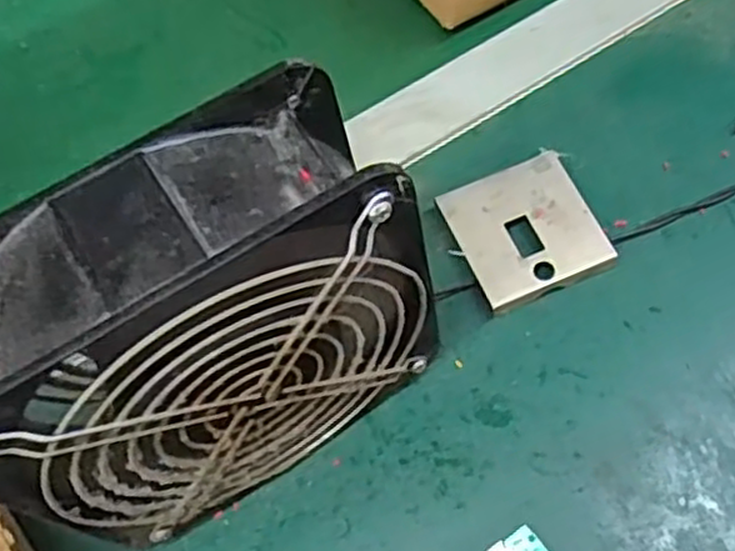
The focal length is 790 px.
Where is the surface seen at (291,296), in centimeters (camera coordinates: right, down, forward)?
(-2.2, 0.7, 24.3)

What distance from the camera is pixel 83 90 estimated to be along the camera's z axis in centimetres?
47.3

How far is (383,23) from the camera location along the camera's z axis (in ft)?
1.550

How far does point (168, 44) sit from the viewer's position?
48.5cm

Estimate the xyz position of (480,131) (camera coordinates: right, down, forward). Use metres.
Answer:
(0.060, -0.073, 0.412)

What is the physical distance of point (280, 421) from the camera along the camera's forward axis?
0.302 meters

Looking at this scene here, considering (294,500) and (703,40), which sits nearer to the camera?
(294,500)

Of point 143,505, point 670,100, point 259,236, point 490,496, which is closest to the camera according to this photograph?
point 259,236

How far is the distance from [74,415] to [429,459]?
0.156m

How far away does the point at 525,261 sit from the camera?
14.21 inches

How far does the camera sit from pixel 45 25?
50.9 centimetres

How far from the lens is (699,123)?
15.62 inches

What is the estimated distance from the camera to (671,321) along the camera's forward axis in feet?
1.137

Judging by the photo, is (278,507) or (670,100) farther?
(670,100)

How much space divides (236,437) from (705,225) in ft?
0.778

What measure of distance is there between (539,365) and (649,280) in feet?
0.222

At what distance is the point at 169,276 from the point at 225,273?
0.048ft

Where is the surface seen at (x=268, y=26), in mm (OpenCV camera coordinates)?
(-55, -143, 485)

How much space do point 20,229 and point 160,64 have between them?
0.264 metres

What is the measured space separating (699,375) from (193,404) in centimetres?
21.6

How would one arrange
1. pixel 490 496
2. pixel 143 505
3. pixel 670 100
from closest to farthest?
pixel 143 505 < pixel 490 496 < pixel 670 100

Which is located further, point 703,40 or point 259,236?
point 703,40

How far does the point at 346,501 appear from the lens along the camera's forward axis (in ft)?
1.086
